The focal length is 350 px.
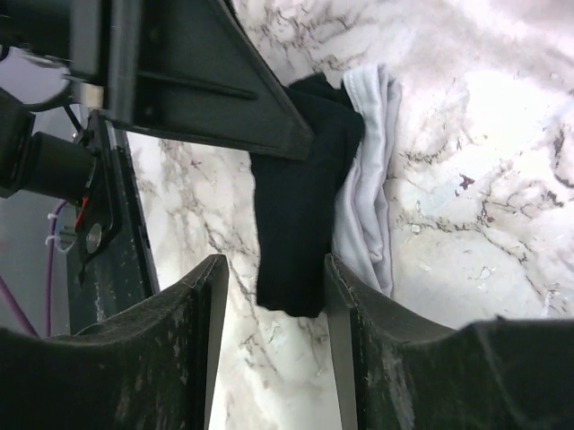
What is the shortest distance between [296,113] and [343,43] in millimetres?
81

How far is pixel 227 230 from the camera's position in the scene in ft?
0.77

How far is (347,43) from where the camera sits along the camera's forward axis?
204 mm

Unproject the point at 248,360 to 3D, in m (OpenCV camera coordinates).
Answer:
(-0.023, 0.081, 0.199)

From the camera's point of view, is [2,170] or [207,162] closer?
[207,162]

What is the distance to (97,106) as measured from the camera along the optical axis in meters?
0.14

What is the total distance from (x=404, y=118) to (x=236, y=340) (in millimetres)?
154

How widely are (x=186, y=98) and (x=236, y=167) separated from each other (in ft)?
0.32

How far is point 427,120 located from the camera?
0.16m

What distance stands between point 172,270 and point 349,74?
0.19 meters

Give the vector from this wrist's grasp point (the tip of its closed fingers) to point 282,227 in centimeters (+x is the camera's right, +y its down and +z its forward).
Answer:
(0.3, -1.5, 0.9)

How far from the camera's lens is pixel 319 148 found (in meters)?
0.16

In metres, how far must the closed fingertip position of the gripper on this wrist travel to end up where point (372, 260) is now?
0.04

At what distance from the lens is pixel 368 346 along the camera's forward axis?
68mm

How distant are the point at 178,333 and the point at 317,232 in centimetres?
8.3

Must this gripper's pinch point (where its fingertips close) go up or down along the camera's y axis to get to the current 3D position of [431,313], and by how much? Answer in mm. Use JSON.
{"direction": "down", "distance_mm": 20}

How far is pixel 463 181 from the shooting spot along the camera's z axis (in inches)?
5.77

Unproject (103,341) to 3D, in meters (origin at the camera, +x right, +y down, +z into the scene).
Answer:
(-0.031, 0.021, 0.058)

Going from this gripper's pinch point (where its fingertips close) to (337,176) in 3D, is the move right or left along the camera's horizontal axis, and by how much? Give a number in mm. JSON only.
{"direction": "right", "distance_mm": 28}

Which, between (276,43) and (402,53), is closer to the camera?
(402,53)

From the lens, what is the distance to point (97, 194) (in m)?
0.37

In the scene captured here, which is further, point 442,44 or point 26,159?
point 26,159

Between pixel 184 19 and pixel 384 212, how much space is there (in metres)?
0.12

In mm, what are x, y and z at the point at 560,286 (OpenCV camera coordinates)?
(93, 23, 118)

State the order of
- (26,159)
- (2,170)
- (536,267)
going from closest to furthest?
1. (536,267)
2. (2,170)
3. (26,159)

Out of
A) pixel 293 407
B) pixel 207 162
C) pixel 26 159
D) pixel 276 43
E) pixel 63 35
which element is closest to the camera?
pixel 63 35

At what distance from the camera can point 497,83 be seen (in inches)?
5.76
